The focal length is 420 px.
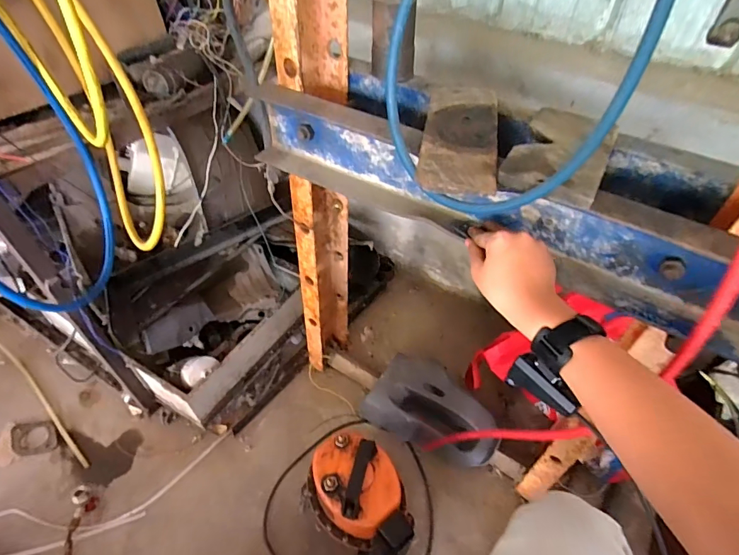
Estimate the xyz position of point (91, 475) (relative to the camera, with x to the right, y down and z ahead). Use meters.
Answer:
(-0.579, 0.414, 0.893)

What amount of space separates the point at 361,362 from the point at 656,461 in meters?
0.842

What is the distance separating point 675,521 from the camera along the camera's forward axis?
269 millimetres

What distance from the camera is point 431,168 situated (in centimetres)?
44.5

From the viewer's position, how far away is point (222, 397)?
93.1 centimetres

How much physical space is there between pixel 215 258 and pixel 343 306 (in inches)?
13.55

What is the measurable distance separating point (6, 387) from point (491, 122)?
3.967 ft

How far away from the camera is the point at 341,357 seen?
1.078m

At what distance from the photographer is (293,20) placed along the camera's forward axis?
1.740ft

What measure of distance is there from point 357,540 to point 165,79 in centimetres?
84.7

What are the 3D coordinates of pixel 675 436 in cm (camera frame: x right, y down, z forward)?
(21.2, 10.9, 28.1)

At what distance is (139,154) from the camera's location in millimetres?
1203

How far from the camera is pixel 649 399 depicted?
0.302 metres

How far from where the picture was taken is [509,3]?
90.3cm

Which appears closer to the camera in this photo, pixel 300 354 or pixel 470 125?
pixel 470 125

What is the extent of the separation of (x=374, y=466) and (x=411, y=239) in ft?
2.275

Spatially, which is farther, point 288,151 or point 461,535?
point 461,535

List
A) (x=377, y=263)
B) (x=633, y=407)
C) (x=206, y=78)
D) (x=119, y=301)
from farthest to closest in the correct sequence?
(x=377, y=263) > (x=119, y=301) > (x=206, y=78) > (x=633, y=407)

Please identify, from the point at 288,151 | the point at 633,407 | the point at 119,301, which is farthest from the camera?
the point at 119,301

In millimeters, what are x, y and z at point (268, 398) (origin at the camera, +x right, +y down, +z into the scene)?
(-236, 286, 999)

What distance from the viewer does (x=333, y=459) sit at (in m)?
0.715

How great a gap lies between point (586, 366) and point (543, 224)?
19.7 cm

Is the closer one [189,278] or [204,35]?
[204,35]
